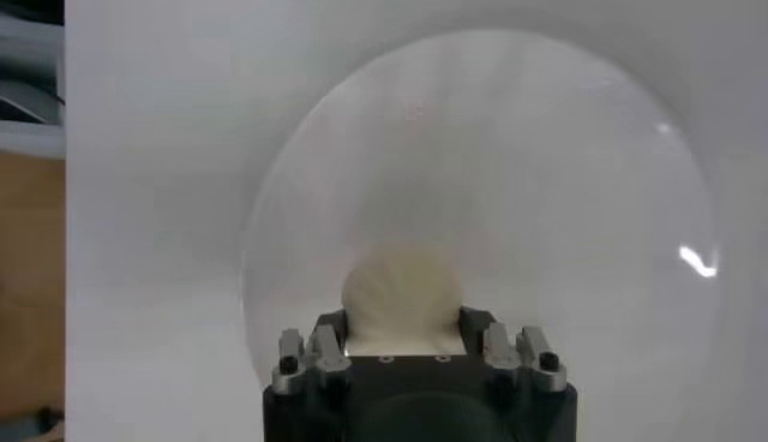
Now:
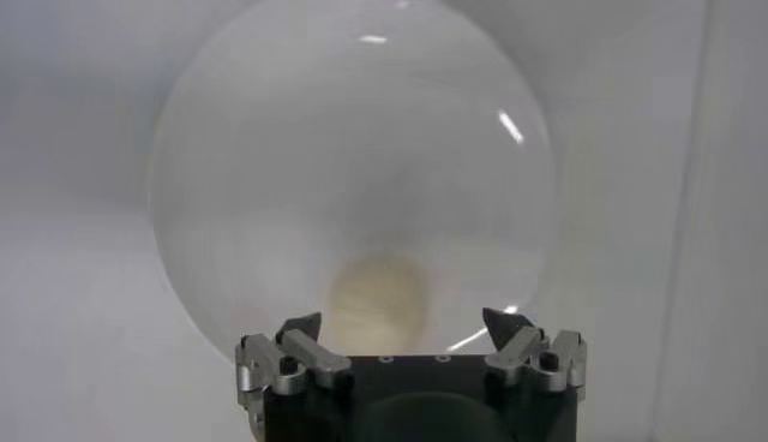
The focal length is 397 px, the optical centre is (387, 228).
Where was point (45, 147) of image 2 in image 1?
[128, 240]
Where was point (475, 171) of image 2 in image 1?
[611, 241]
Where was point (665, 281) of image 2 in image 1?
out of view
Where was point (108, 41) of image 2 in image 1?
[193, 117]
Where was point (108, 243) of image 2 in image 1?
[194, 344]
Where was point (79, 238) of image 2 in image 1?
[164, 340]
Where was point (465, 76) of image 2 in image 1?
[600, 129]
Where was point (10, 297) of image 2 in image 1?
[94, 408]
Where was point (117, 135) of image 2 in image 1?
[202, 222]
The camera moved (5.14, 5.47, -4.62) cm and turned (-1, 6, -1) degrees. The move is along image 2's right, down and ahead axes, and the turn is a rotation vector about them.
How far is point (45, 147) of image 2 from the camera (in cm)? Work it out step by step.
In image 1: (128, 240)
Lens distortion: small
Without the rotation = (128, 240) rotated by (1, -6, 1) degrees = (64, 228)
Parallax in y = 228 − 147 = 81 px
Pixels from centre = 228 − 228 = 0 px
Depth = (focal length × move down − pixels from centre × move ahead) / parallax = (397 × 5.47 − 0 × (-4.62)) / 81 = (2171.59 − 0) / 81 = 2171.59 / 81 = 26.8 cm
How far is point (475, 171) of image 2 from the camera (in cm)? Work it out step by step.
In image 1: (611, 241)
Lens distortion: small
Without the rotation = (611, 241) rotated by (1, -6, 1) degrees = (559, 237)
Parallax in x = 559 − 475 = 84 px
Pixels from centre = 559 − 387 = 172 px
Depth = (focal length × move right − pixels from centre × move ahead) / parallax = (397 × 5.14 − 172 × (-4.62)) / 84 = (2040.58 − (-794.64)) / 84 = 2835.22 / 84 = 33.8 cm
